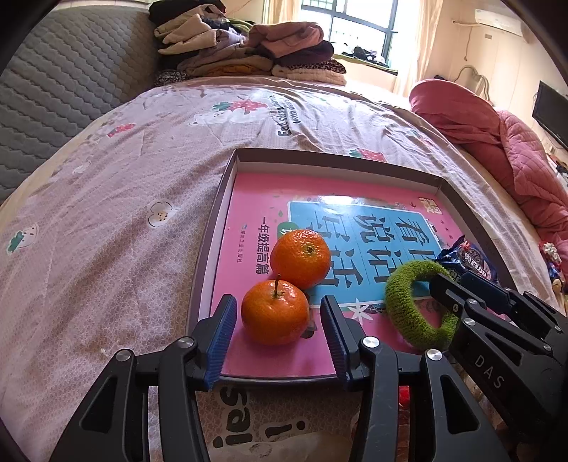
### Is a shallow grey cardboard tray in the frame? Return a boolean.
True

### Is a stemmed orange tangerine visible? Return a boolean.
True

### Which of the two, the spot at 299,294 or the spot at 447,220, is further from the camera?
The spot at 447,220.

